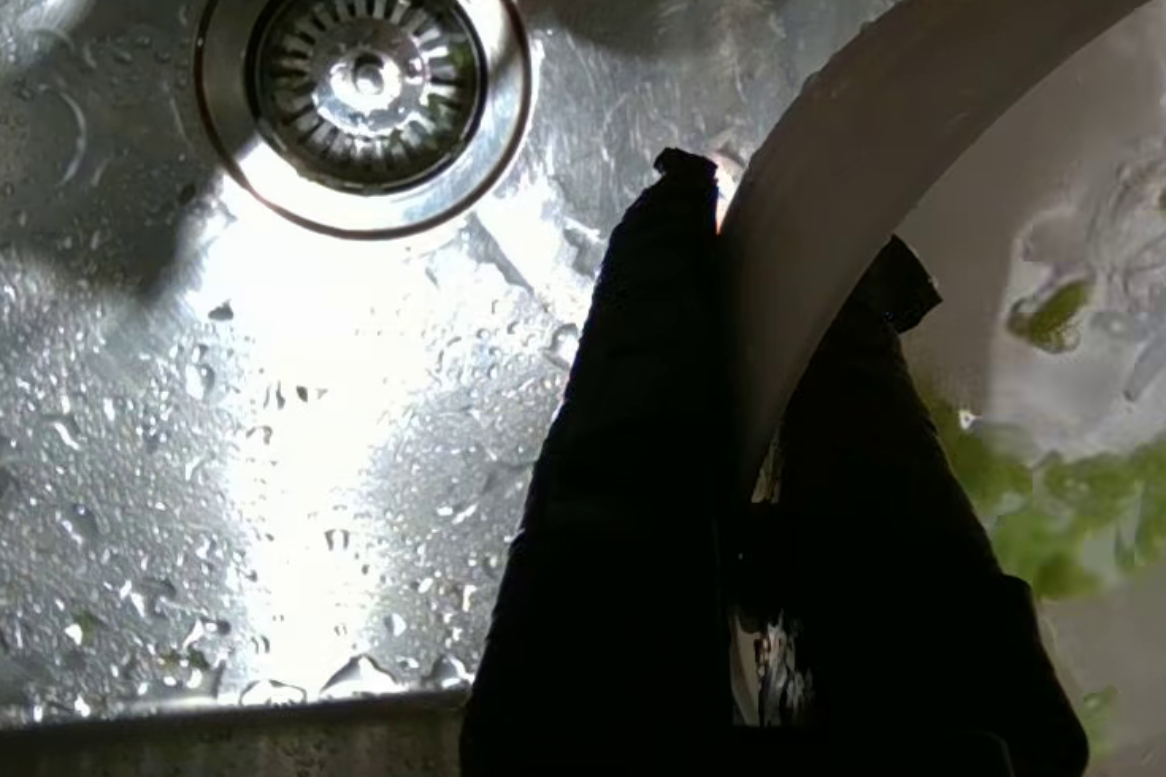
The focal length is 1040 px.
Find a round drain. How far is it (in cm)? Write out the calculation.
Pixel: (362, 42)
Edge pixels: (197, 73), (529, 73)
Apparent size = 529 - 197 = 332 px
Real size ≈ 12.2 cm
Distance from the camera = focal length · real size / apparent size = 1040 · 12.2 / 332 = 38.2 cm
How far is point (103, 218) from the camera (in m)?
0.380
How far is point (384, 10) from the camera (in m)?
0.388
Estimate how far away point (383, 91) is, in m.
0.395
